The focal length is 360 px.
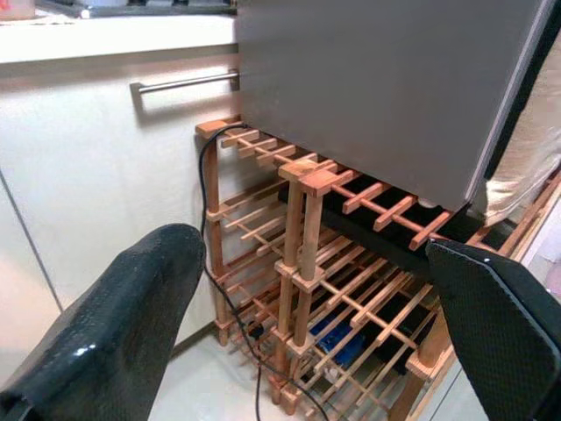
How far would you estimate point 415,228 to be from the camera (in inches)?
16.57

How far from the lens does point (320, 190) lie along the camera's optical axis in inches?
18.78

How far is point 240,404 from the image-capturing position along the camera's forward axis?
2.743 ft

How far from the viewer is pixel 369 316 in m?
0.56

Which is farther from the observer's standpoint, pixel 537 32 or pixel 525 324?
pixel 537 32

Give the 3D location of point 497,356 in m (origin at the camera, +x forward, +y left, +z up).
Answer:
(0.072, -0.044, -0.029)

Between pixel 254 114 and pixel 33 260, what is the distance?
0.41m

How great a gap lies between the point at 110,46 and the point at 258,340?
0.69 metres

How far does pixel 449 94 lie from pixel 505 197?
0.423ft

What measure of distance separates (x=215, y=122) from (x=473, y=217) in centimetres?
43.9

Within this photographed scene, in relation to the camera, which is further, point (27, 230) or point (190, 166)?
point (190, 166)

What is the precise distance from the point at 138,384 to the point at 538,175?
49.6 cm

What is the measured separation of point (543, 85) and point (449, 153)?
0.11 m

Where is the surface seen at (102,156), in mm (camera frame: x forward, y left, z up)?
(524, 263, 85)

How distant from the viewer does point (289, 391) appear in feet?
2.65

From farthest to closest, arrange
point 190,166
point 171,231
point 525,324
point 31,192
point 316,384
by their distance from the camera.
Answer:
1. point 316,384
2. point 190,166
3. point 31,192
4. point 171,231
5. point 525,324

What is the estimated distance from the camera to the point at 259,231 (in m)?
0.70

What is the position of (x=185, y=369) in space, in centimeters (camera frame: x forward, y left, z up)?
(88.7, 23.8, -38.8)

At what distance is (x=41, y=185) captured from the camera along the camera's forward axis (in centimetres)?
48.2

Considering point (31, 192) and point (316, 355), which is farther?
point (316, 355)

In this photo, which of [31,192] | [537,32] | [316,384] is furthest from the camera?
[316,384]

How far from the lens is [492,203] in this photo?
0.39 metres

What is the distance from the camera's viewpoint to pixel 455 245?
0.10m
